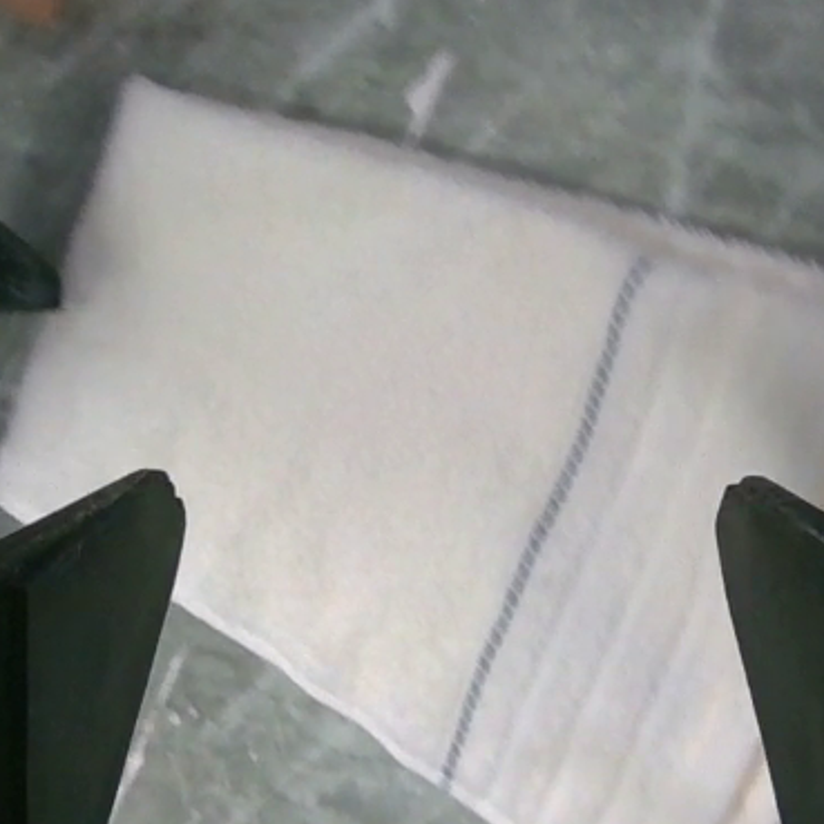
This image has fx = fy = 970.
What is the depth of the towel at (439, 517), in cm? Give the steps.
Actual size ≈ 15.8 cm
Edge pixels: (360, 724), (563, 195)
Size in the image = √((563 − 360)² + (724 − 195)²) = 567 px
Depth = focal length × actual size / size in the image = 970 × 15.8 / 567 = 27.0 cm
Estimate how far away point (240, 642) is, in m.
0.298
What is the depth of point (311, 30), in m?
0.333
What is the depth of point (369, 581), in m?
0.277
